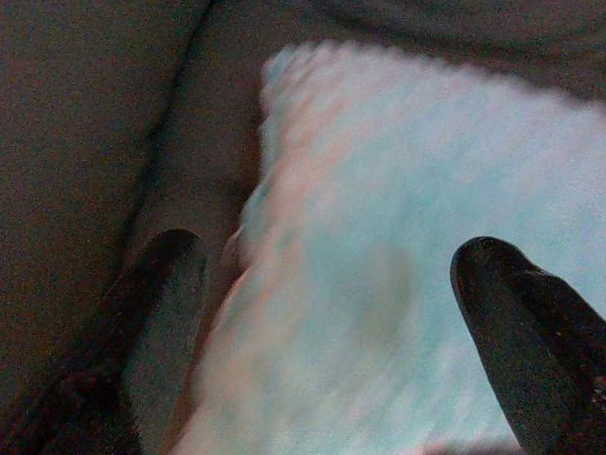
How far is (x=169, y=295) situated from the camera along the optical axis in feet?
0.248

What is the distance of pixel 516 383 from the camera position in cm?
7.6

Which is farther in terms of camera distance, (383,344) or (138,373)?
(383,344)

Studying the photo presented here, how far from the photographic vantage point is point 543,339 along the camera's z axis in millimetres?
66

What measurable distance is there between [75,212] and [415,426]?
17.0cm

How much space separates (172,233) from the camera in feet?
0.315

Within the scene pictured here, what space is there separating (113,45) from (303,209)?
152 mm

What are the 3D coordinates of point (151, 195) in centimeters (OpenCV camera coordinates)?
(-9.2, -2.0, 22.9)

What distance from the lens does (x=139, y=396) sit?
0.064 m

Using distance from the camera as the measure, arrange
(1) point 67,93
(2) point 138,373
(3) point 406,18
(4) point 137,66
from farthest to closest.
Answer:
(3) point 406,18, (4) point 137,66, (1) point 67,93, (2) point 138,373

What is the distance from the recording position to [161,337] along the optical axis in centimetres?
7.1

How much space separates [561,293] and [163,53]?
0.274m

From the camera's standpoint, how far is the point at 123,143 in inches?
8.52

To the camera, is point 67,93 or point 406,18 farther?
point 406,18

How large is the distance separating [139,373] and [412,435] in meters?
0.096

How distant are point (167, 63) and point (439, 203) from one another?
0.720ft

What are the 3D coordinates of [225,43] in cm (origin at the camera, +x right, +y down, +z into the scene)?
(-6.7, -15.5, 32.0)

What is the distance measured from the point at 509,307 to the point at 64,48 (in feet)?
0.674

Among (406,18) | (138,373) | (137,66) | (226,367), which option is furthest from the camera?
(406,18)

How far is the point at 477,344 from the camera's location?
0.305 ft

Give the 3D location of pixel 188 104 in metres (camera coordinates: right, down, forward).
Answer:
(-0.083, -0.089, 0.272)

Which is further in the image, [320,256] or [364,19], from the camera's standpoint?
[364,19]

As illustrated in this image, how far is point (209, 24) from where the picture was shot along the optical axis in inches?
13.04
